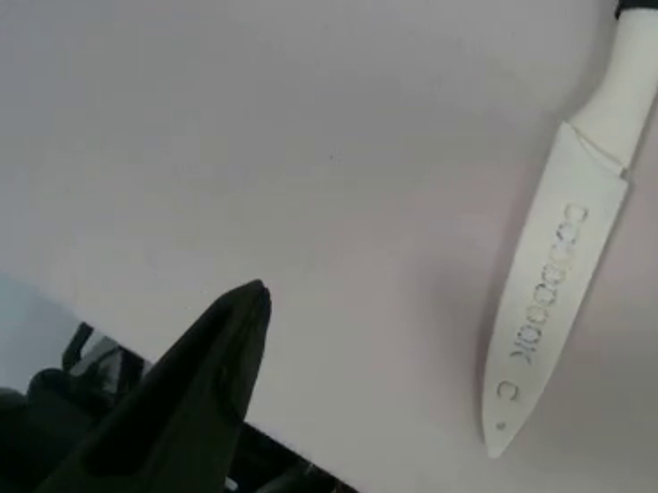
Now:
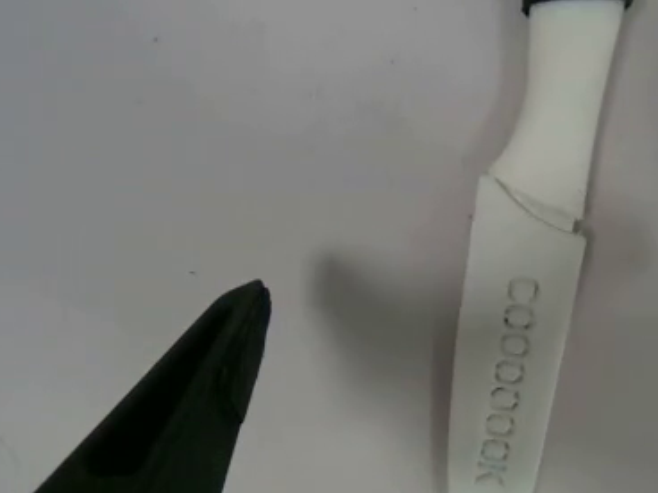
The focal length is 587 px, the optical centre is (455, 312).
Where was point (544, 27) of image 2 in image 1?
[629, 25]
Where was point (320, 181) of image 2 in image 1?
[444, 107]
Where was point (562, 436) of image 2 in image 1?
[580, 338]
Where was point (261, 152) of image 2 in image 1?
[407, 78]
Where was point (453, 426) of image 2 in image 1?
[501, 310]
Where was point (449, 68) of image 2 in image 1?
[555, 44]
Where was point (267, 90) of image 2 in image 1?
[422, 34]
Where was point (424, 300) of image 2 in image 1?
[499, 211]
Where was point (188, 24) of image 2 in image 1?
out of view
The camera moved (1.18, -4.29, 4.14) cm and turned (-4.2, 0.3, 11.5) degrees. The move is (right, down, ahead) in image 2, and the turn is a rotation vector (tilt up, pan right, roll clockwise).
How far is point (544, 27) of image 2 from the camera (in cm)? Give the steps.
In image 1: (629, 25)
Lens distortion: small
With the camera's turn undone = (629, 25) rotated by (4.2, -0.3, -11.5) degrees = (565, -60)
Shift in y = -60 − 27 = -87 px
Pixels from centre = -60 − 312 = -372 px
Depth = (focal length × move down − pixels from centre × move ahead) ÷ shift = (587 × (-4.29) − (-372) × 4.14) ÷ (-87) = (-2518.23 − (-1540.08)) ÷ (-87) = -978.15 ÷ (-87) = 11.2 cm
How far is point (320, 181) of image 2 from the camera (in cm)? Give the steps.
In image 1: (444, 107)
Lens distortion: small
With the camera's turn undone = (444, 107) rotated by (4.2, -0.3, -11.5) degrees = (394, 64)
Shift in y = 64 − 181 = -117 px
Pixels from centre = 64 − 312 = -248 px
Depth = (focal length × move down − pixels from centre × move ahead) ÷ shift = (587 × (-4.29) − (-248) × 4.14) ÷ (-117) = (-2518.23 − (-1026.72)) ÷ (-117) = -1491.51 ÷ (-117) = 12.7 cm
